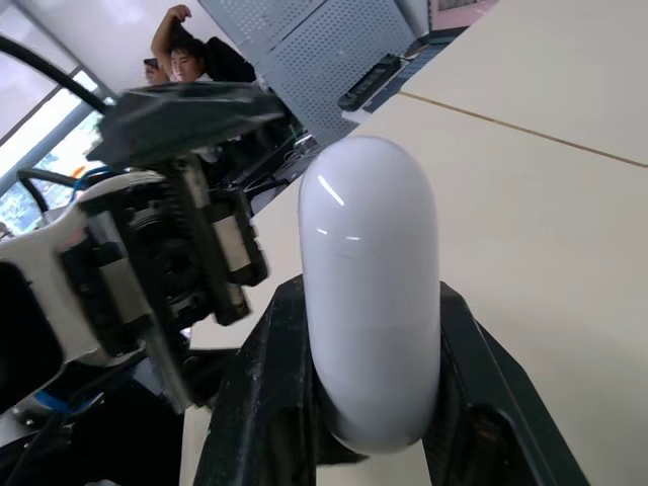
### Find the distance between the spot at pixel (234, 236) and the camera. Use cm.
approximately 13.4cm

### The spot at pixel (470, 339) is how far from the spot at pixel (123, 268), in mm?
approximately 107mm

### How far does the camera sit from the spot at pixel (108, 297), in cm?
approximately 12.4cm

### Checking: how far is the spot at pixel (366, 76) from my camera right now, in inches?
approximately 41.0in

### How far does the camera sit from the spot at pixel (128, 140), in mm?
approximately 108mm

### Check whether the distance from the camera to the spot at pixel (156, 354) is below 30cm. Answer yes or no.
yes

